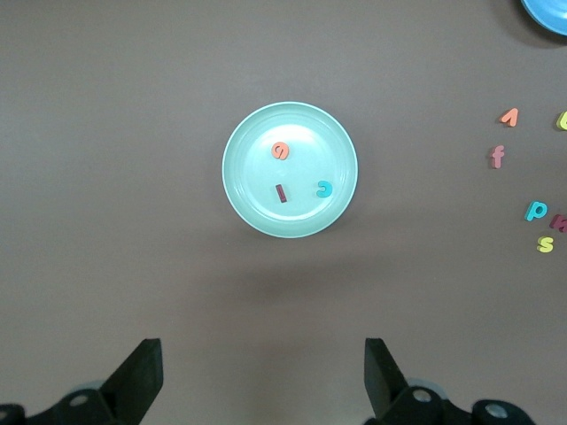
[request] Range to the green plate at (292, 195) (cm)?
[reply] 52 cm.
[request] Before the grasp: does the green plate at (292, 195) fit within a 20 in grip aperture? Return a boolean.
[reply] True
